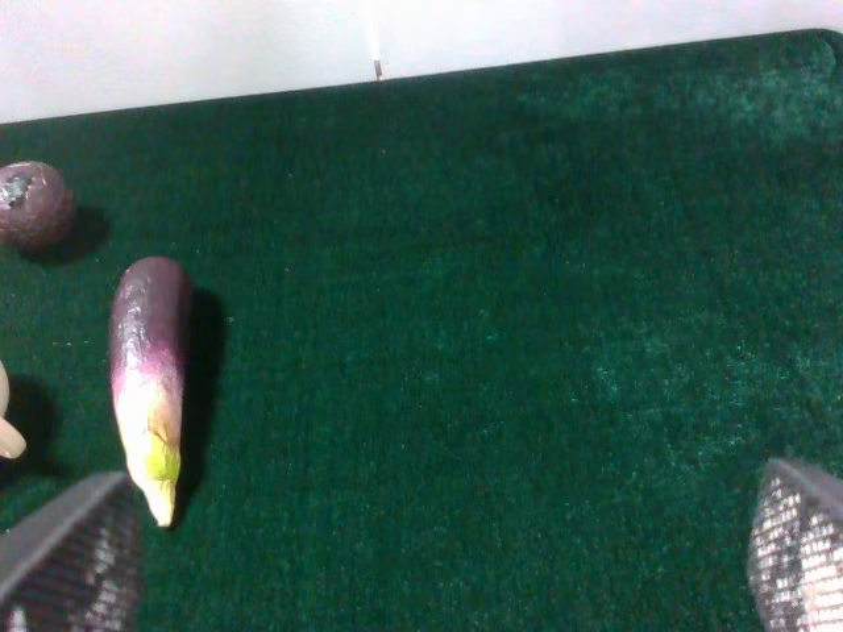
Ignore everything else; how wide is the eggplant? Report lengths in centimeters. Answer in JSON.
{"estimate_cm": 3.9}
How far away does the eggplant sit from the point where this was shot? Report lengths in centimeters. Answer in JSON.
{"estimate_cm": 44.2}
